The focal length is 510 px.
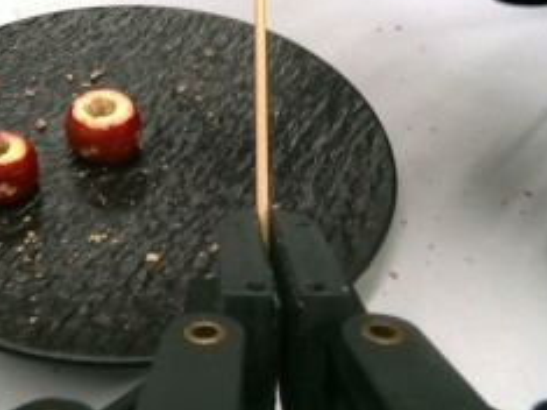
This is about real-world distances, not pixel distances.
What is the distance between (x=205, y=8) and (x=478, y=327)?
252mm

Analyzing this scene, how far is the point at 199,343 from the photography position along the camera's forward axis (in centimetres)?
6.8

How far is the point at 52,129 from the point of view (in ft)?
0.700

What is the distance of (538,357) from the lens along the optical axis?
0.612ft

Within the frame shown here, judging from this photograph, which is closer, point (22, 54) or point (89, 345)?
point (89, 345)

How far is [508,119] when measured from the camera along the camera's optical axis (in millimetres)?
290

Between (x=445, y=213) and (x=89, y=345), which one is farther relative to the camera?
(x=445, y=213)

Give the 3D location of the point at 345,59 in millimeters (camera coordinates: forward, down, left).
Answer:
(311, -86, -42)

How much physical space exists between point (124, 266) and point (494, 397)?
0.130 m

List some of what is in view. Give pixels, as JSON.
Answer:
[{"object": "skewer", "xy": [259, 96]}]

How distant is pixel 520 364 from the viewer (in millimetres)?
183

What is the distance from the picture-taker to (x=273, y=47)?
0.872ft

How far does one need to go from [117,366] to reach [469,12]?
13.93 inches

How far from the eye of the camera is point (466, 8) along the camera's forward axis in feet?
1.259

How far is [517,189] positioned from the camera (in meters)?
0.250

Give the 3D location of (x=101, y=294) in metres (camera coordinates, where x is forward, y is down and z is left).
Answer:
(0.156, 0.029, 0.055)

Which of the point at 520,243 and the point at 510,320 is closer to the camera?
the point at 510,320

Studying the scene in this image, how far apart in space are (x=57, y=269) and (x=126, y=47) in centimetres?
14.0
